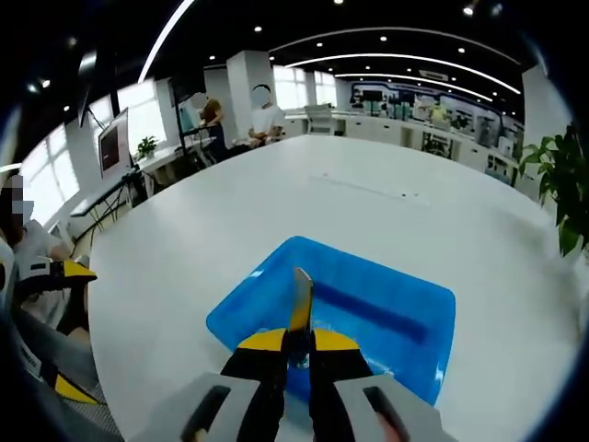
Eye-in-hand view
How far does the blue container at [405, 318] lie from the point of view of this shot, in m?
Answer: 0.156 m
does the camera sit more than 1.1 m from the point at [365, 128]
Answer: yes
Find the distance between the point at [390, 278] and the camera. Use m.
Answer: 0.153 m
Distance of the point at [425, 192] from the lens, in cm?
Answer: 37.6 cm
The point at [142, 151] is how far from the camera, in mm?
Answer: 1989 mm
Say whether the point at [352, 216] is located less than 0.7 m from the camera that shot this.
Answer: yes
